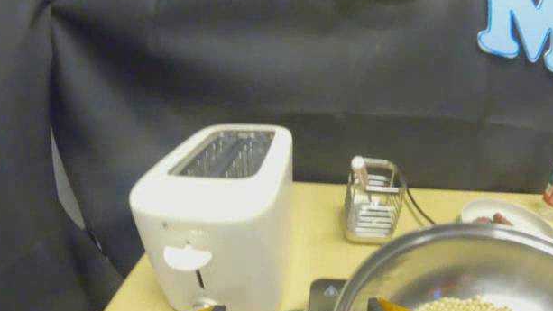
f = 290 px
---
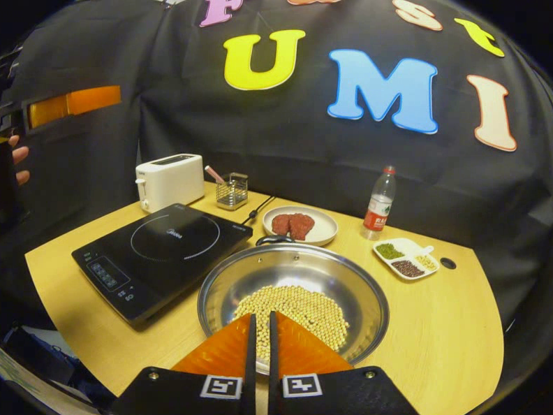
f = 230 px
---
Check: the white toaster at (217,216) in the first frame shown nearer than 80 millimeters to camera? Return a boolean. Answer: false
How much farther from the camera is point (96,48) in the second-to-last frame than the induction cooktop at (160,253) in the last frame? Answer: 97 millimeters
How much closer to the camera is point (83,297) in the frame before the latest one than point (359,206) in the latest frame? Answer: 237 millimeters
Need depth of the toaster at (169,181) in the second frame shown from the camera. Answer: 598 millimeters
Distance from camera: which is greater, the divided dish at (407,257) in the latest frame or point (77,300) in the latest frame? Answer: the divided dish at (407,257) in the latest frame
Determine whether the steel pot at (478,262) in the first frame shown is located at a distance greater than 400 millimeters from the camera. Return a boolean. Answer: false
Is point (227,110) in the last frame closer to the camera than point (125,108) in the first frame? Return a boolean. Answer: false
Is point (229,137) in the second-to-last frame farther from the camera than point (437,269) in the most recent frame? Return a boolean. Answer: false
